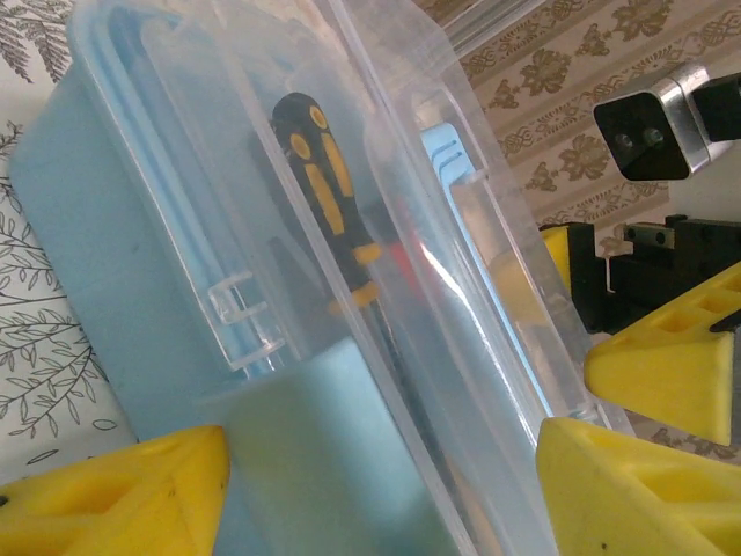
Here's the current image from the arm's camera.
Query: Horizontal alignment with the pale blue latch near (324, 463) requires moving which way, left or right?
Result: Left
